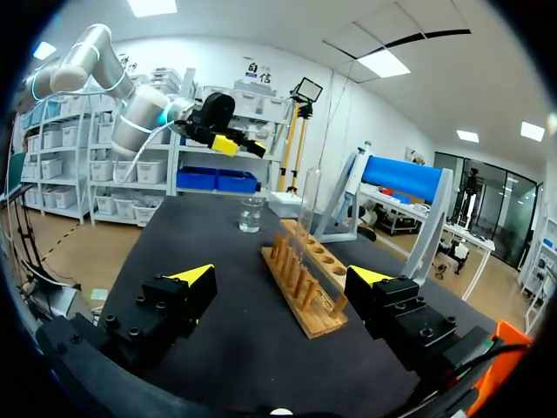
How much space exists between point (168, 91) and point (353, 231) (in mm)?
2104

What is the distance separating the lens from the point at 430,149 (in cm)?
406.9

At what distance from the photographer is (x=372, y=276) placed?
0.277ft

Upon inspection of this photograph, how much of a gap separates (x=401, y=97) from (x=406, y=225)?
254.0cm

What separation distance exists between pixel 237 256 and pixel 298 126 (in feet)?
7.99

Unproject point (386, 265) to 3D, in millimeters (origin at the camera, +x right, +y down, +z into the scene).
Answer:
(283, 167, 418)

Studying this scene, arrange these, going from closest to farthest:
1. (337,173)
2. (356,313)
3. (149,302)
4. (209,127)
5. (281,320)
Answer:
(149,302)
(281,320)
(356,313)
(209,127)
(337,173)

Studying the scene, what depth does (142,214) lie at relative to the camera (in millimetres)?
1482

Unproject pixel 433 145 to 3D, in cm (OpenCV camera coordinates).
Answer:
(479.9, -181.2, 411.8)

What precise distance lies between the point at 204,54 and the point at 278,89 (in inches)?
47.78

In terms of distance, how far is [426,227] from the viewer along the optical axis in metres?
0.25

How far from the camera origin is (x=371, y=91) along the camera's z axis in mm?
2787

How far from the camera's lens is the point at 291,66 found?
85.71 inches

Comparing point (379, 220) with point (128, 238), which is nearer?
point (128, 238)

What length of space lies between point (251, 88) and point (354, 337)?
2630mm

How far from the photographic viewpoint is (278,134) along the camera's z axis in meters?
2.23

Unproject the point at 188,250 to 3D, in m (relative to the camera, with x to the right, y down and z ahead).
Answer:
(-0.206, 0.103, 0.357)

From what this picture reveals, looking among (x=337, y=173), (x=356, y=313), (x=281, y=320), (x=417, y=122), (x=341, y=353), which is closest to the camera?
(x=341, y=353)

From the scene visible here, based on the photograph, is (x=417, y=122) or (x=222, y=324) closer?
(x=222, y=324)

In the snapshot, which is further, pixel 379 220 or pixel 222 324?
pixel 379 220

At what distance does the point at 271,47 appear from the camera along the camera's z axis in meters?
1.98

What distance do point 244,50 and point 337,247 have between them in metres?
2.73

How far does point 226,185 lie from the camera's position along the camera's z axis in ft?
5.89
